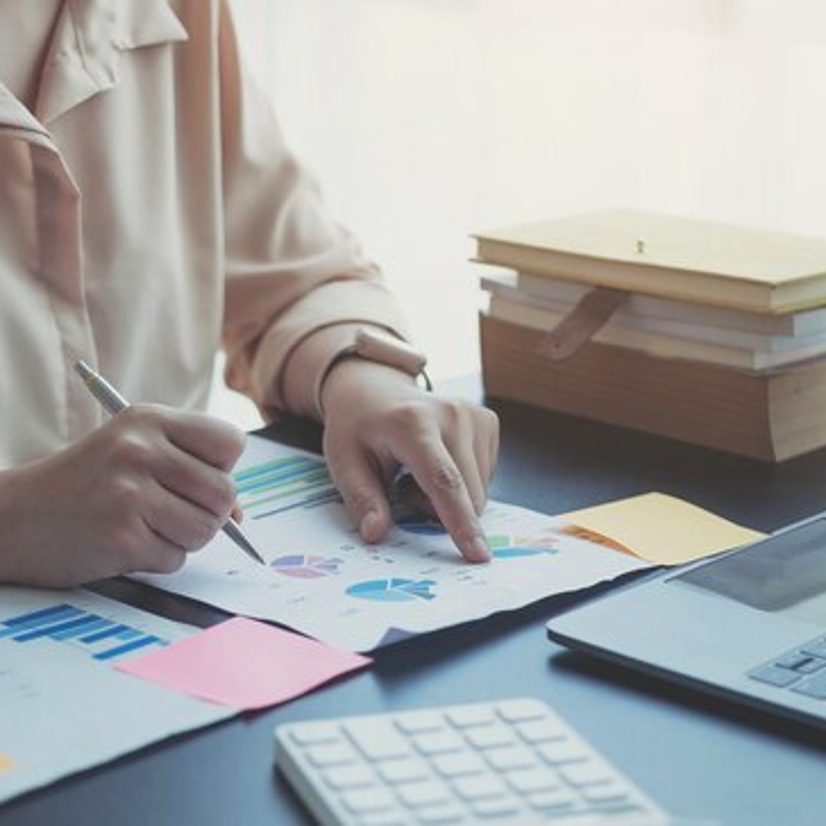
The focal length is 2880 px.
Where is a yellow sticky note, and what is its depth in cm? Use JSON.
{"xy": [663, 527], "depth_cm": 126.4}
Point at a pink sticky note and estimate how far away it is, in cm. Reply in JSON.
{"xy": [243, 666], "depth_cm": 109.9}
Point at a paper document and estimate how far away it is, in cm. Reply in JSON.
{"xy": [382, 570], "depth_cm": 120.4}
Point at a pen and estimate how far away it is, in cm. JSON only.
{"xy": [121, 405], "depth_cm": 126.2}
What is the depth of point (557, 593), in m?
1.18
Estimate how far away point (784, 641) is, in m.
1.11
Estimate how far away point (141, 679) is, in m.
1.08
